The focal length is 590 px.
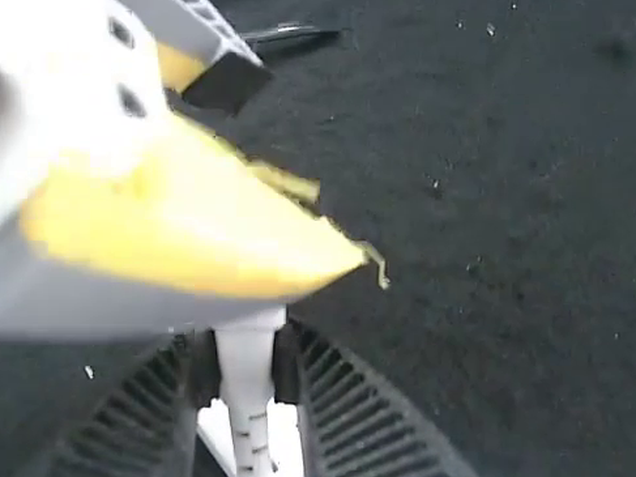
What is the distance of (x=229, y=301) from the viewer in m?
0.078

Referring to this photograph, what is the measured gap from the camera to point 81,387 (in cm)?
17.0

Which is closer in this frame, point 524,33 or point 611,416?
point 611,416

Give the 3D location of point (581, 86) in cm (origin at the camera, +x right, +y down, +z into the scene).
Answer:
(10.9, -6.3, 25.3)

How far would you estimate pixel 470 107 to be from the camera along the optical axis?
23.7cm

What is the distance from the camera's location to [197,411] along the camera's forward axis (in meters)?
0.109

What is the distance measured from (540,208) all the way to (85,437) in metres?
0.187

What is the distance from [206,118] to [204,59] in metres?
0.103

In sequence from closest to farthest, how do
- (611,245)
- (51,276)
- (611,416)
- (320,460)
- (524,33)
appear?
(51,276), (320,460), (611,416), (611,245), (524,33)

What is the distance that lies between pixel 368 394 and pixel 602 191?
17.2 centimetres

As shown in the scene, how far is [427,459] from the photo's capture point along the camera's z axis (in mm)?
88

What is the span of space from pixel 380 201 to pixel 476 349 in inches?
2.37

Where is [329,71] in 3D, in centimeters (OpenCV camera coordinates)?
(0.4, -6.4, 23.0)

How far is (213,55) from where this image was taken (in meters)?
0.109

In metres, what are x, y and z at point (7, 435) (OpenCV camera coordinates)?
(-0.086, 0.055, 0.161)

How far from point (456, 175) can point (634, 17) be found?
0.128 metres

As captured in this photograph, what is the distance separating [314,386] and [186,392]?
23 mm

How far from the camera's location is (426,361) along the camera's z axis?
195 mm

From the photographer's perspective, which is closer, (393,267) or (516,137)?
(393,267)

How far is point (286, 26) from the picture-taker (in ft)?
0.763

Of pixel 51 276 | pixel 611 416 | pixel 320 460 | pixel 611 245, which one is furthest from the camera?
pixel 611 245

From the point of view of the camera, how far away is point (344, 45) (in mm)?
236

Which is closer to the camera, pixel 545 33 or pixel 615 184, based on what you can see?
pixel 615 184
